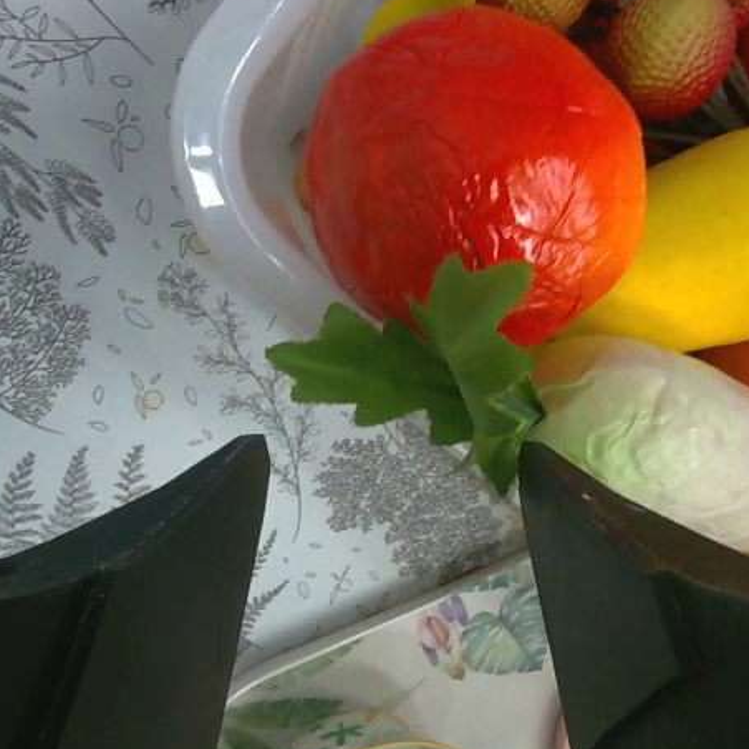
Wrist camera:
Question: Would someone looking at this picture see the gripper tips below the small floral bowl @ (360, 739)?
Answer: no

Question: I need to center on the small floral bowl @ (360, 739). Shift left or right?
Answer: left

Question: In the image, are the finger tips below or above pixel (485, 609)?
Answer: above

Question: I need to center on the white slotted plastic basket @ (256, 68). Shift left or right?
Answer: left

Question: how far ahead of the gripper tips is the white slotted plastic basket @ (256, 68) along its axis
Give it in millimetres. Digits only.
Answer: 52

